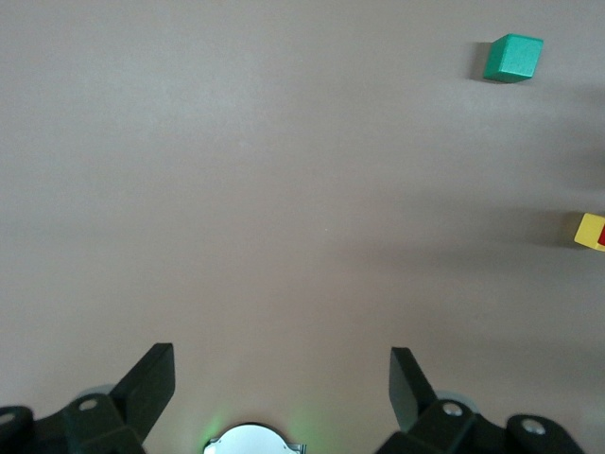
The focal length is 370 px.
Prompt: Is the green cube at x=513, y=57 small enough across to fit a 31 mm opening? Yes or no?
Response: no

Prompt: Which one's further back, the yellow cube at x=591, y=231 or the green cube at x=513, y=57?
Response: the yellow cube

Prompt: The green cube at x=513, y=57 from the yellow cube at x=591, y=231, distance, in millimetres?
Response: ~302 mm

